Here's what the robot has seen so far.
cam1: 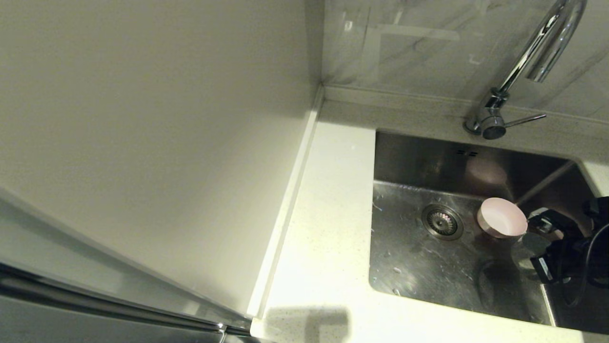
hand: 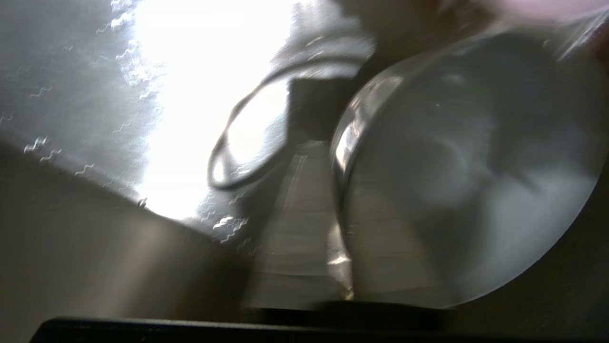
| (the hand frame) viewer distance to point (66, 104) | 21.1 cm |
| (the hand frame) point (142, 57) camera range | 20.5 cm |
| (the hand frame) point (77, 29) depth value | 19.9 cm |
